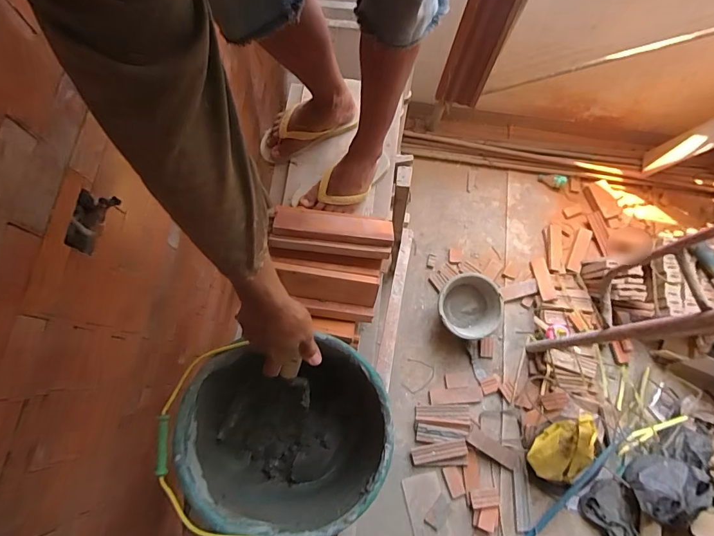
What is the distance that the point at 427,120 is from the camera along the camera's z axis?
2.06 m

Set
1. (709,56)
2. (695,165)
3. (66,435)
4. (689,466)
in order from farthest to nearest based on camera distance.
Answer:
(695,165), (709,56), (689,466), (66,435)

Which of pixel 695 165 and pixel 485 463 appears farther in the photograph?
pixel 695 165

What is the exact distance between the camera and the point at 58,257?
0.62 meters

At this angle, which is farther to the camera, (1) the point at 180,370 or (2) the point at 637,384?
(2) the point at 637,384

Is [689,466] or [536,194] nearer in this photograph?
[689,466]

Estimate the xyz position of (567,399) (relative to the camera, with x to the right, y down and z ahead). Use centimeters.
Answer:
(87.3, 54.7, 168.7)

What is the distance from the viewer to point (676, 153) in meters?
1.87

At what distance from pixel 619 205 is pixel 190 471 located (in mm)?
2233

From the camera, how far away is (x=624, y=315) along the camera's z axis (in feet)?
6.00

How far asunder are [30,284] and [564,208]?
2.13m

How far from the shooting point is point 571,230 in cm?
200.4

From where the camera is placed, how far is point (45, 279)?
1.945 feet

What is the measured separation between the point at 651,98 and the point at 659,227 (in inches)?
23.77

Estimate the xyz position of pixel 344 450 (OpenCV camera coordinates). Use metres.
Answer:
(-0.023, 0.322, 0.707)

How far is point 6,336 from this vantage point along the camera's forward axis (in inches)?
20.96

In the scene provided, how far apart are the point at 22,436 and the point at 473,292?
1.61m

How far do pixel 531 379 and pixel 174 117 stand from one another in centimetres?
182.0

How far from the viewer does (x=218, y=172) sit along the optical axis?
0.32 m

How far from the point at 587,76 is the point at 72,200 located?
216.7 centimetres

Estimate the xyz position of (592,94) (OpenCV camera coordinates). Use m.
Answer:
(1.123, -0.830, 1.957)

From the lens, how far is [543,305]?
6.022 feet

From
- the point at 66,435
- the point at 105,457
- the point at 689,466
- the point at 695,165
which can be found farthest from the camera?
the point at 695,165
